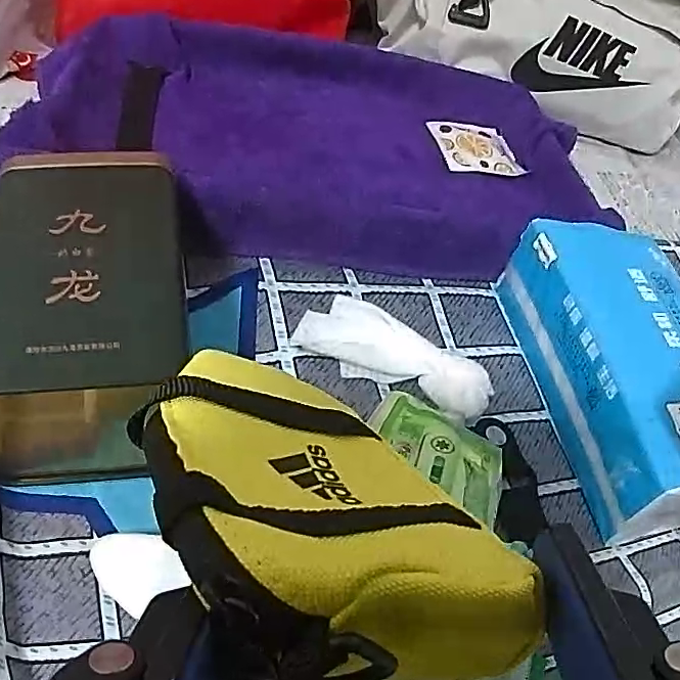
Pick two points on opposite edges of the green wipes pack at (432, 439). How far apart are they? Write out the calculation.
Physical size ~ 6.0 cm
Opposite edges: (384, 400), (500, 495)
Size in pixels = sqrt((500 - 384)**2 + (495 - 400)**2) = 150 px
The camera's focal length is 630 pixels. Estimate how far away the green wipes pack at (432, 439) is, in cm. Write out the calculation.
Distance = focal length * physical size / size in pixels = 630 * 6.0 / 150 = 25.2 cm
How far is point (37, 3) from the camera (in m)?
0.353
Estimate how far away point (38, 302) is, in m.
0.181
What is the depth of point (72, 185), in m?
0.215
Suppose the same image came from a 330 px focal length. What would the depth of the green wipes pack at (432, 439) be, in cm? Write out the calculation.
Distance = focal length * physical size / size in pixels = 330 * 6.0 / 150 = 13.2 cm
